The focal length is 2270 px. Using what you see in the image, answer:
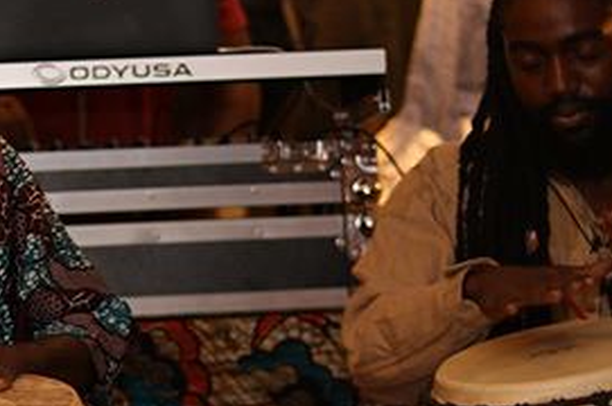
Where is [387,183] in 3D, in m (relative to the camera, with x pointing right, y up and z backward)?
(0.20, 0.05, -5.59)

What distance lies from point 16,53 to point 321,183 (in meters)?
0.61

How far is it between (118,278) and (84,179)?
0.19 m

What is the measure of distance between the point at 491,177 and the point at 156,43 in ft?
2.60

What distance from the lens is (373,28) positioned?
680 cm

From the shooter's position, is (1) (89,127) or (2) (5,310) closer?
(2) (5,310)

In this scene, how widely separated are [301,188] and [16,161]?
28.5 inches

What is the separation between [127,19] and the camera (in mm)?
4168

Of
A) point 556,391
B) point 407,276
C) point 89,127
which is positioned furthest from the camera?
point 89,127

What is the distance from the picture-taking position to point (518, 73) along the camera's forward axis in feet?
11.8

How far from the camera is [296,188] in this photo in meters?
4.14

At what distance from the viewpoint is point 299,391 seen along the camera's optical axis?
4.25 meters

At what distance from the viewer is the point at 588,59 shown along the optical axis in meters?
3.58

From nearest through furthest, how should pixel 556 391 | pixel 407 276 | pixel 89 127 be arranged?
pixel 556 391, pixel 407 276, pixel 89 127

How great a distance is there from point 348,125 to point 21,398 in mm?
1418

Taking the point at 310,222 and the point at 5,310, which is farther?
the point at 310,222

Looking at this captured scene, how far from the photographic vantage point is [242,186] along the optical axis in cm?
415

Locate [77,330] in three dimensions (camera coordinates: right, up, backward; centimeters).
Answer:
(-35, -19, -343)

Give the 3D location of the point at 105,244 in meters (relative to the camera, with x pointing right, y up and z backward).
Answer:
(-0.37, -0.08, -4.17)

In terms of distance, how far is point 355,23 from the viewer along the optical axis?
6801mm

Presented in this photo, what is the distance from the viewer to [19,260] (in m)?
3.51

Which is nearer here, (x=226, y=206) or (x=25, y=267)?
(x=25, y=267)

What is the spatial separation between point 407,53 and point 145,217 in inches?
103
